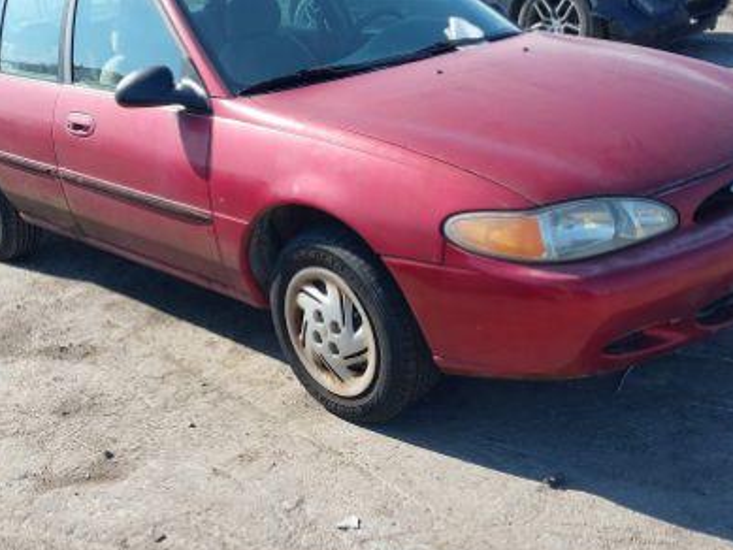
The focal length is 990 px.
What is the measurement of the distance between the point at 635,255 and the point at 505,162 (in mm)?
475

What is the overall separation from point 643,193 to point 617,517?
98cm

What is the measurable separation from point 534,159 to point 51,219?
2.86 meters

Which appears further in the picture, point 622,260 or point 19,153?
point 19,153

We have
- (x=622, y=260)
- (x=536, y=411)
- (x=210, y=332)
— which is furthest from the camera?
(x=210, y=332)

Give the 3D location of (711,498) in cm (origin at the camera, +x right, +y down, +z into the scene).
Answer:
(105, 68, 307)

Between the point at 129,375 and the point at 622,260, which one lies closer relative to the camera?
the point at 622,260

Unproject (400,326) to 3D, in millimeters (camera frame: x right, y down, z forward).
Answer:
(111, 171, 3282)

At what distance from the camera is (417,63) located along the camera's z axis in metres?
4.01

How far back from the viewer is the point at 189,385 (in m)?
4.11

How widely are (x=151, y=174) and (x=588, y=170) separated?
6.05 ft

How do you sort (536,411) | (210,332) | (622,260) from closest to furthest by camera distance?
(622,260) → (536,411) → (210,332)

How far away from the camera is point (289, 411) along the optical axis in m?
3.82

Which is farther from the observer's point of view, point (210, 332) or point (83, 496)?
point (210, 332)

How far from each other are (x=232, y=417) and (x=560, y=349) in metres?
1.41

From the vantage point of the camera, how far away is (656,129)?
3.27 metres

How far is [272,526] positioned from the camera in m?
3.14

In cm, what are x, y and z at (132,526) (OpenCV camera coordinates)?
(-76, 82, 321)

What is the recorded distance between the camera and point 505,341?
305 centimetres

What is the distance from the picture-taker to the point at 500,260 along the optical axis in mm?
2954

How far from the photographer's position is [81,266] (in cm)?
566

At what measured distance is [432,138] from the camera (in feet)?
10.5

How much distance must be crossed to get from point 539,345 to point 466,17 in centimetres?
204
